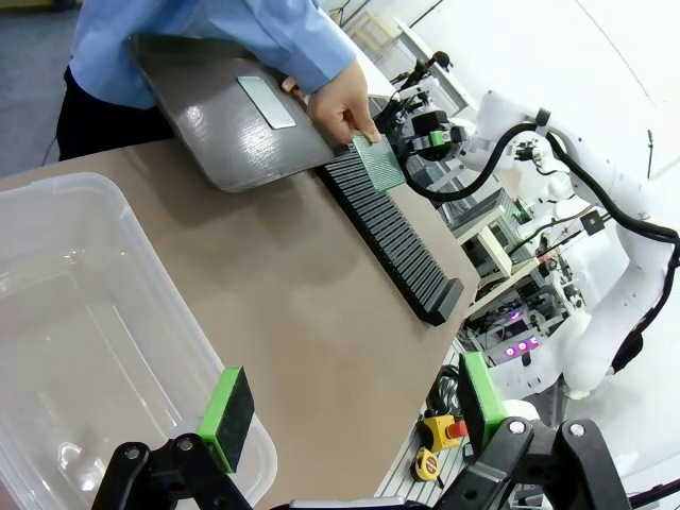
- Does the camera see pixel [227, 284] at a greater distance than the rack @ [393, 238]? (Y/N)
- N.
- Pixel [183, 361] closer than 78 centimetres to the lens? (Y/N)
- Y.
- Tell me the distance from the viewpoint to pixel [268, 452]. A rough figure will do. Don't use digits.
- Thirty centimetres.
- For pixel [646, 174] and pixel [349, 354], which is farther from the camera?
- Pixel [646, 174].
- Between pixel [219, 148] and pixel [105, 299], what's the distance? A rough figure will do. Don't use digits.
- Twenty-six centimetres.
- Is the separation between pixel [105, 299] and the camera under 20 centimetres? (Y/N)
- N.
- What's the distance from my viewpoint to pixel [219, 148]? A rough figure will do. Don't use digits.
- Fifty centimetres.
